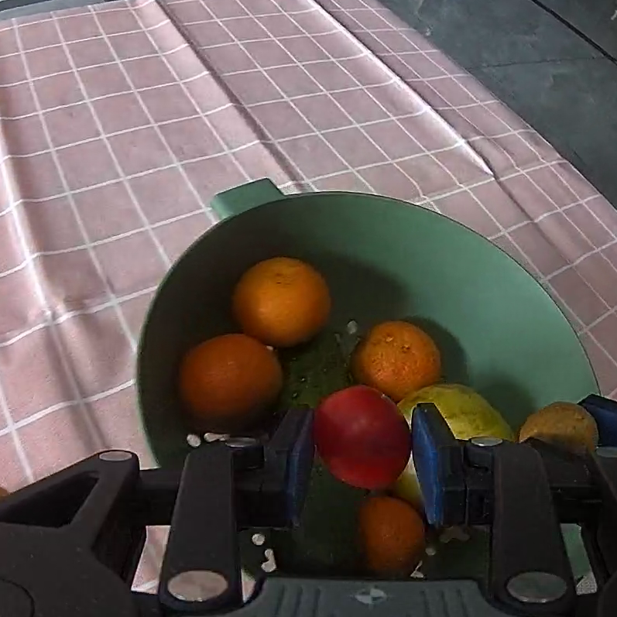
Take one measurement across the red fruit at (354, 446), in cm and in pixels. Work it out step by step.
True size: about 2.4 cm
Edge pixels: (334, 476), (388, 398)
Apparent size = sqrt((388 - 334)^2 + (476 - 398)^2) = 95 px
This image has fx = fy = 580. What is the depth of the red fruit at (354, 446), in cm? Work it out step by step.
Distance = focal length * true size / apparent size = 580 * 2.4 / 95 = 14.7 cm
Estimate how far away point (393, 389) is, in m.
0.270
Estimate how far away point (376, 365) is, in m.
0.274
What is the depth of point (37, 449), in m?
0.225
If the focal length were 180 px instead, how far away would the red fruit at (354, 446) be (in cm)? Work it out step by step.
Distance = focal length * true size / apparent size = 180 * 2.4 / 95 = 4.5 cm
